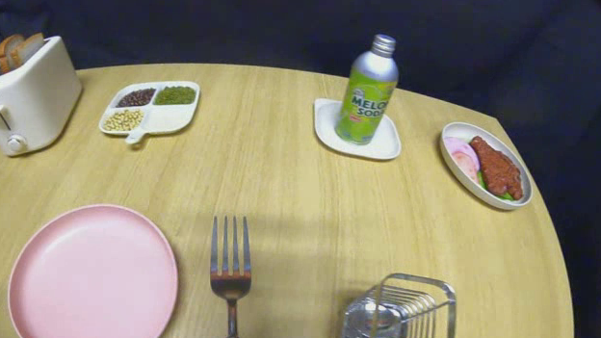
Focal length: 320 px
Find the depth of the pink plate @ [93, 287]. 26 centimetres
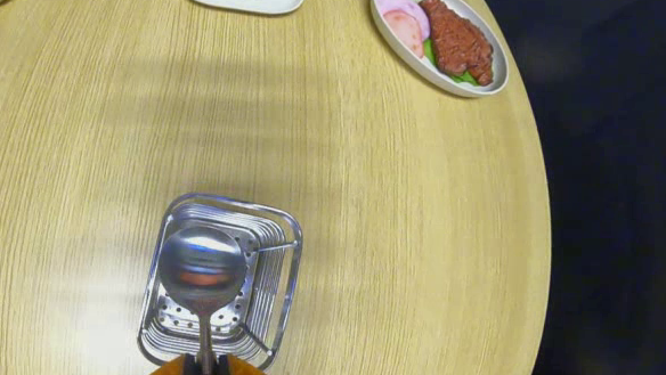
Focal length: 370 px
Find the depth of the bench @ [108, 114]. 26 centimetres
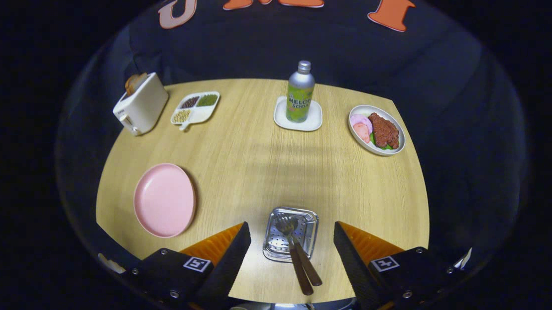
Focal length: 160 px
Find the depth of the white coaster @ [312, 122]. 44 centimetres
